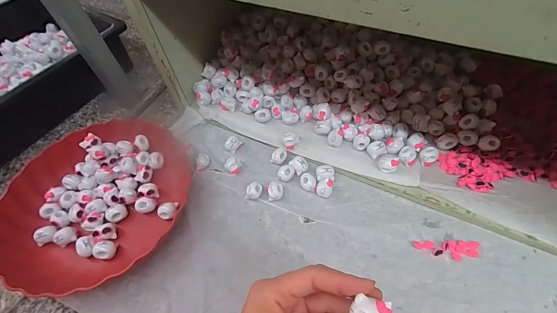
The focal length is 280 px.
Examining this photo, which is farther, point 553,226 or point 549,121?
point 549,121

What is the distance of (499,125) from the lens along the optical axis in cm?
40.0

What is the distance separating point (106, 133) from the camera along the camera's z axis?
446 millimetres

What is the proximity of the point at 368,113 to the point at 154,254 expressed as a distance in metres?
0.35

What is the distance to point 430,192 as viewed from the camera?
1.212ft

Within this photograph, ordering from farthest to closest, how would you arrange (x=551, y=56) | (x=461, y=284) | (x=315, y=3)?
(x=461, y=284), (x=315, y=3), (x=551, y=56)

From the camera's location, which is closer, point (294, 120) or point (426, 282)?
point (426, 282)

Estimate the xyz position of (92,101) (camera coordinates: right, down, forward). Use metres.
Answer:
(-0.354, -0.105, 0.540)

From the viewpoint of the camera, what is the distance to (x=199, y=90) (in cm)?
46.9

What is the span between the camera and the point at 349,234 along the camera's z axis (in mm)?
362

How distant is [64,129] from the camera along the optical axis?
1.657 ft

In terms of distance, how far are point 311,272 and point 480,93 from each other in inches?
16.31

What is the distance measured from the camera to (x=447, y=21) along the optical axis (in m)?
0.20

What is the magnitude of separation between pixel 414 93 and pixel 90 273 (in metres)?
0.51

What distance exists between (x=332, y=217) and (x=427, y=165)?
0.15 meters

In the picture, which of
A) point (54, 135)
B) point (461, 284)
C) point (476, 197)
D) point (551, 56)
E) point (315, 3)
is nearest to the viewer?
point (551, 56)

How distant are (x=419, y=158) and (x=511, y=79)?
0.714 ft

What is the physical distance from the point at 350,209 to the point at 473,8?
260 mm

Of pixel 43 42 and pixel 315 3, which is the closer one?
pixel 315 3

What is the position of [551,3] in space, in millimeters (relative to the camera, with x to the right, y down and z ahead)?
(158, -89, 164)

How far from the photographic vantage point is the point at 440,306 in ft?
1.01

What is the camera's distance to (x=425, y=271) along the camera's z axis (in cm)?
33.1

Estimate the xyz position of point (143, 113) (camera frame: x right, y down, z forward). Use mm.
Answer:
(-246, -78, 518)
